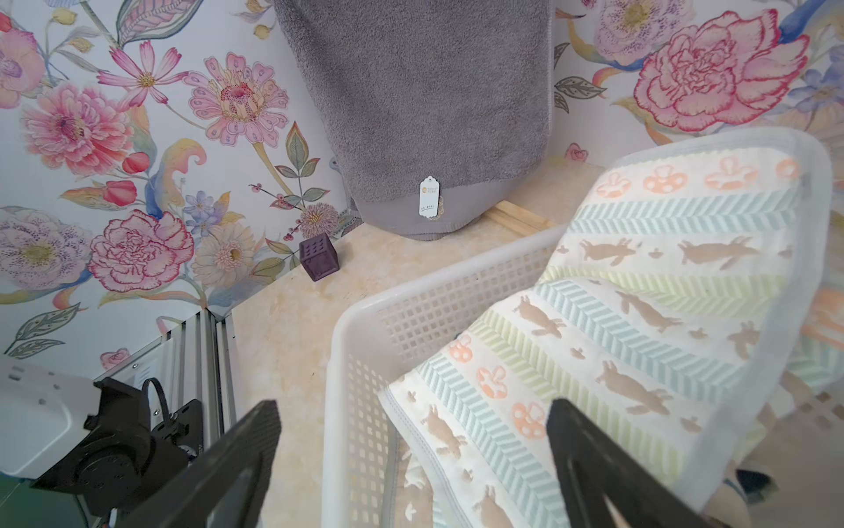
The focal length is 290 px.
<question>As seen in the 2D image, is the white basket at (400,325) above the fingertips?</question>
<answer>Yes.</answer>
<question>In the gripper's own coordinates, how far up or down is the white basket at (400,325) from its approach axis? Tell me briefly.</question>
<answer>Shift 141 mm down.</answer>
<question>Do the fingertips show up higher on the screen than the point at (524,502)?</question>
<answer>Yes.</answer>
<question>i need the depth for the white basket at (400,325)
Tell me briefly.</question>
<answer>I'd estimate 352 mm.</answer>
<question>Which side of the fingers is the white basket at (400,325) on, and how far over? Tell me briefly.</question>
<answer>17 mm to the left.</answer>
